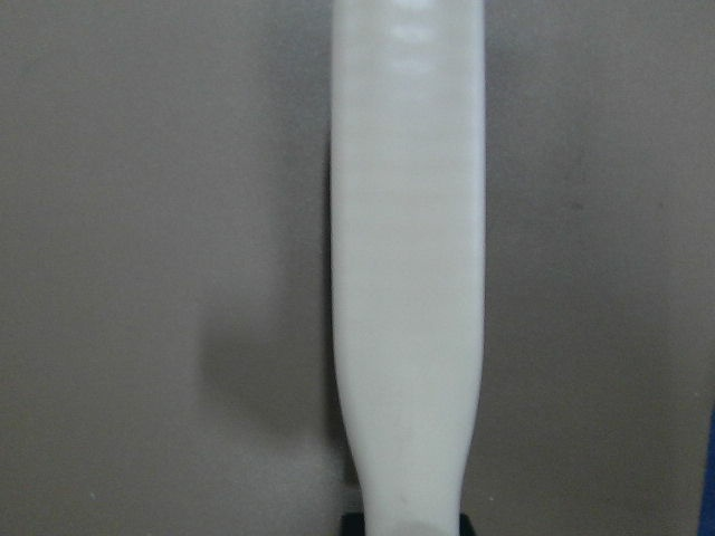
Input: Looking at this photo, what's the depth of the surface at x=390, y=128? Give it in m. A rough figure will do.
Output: 0.12 m.
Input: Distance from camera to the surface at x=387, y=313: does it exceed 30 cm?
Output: No.
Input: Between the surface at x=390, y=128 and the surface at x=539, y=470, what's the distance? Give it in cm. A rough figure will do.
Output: 14 cm.
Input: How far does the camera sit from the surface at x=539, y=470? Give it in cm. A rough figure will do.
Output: 19 cm.
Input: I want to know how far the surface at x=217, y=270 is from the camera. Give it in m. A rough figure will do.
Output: 0.19 m.
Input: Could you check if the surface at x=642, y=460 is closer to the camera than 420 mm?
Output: Yes.
